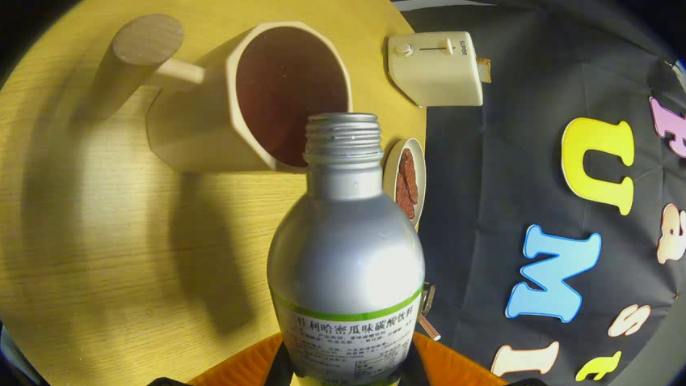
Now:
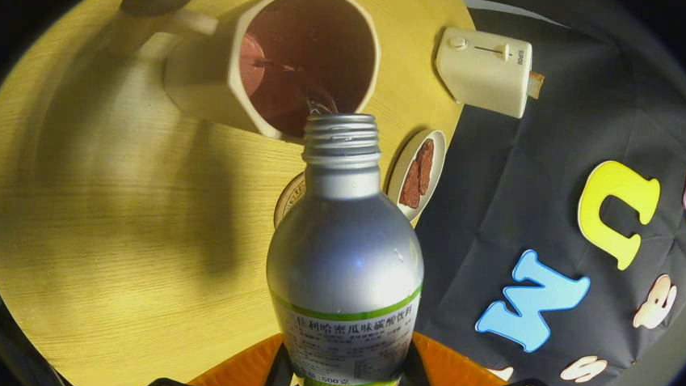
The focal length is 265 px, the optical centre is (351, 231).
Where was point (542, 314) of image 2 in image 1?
[566, 282]
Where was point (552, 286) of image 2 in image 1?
[566, 253]
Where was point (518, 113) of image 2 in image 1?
[478, 101]
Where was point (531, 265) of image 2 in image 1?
[538, 239]
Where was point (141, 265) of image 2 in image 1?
[172, 330]
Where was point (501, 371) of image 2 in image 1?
[546, 347]
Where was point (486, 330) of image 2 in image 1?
[517, 314]
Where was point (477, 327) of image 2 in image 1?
[508, 314]
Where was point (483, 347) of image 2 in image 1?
[520, 331]
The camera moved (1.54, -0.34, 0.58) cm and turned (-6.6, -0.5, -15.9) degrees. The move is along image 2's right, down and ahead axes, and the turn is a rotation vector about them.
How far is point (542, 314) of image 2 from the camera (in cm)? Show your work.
In image 1: (566, 282)
Lens distortion: too large to triangulate
Estimated depth ≈ 60.5 cm
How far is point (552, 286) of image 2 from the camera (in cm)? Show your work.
In image 1: (566, 253)
Lens distortion: too large to triangulate
Estimated depth ≈ 58.5 cm
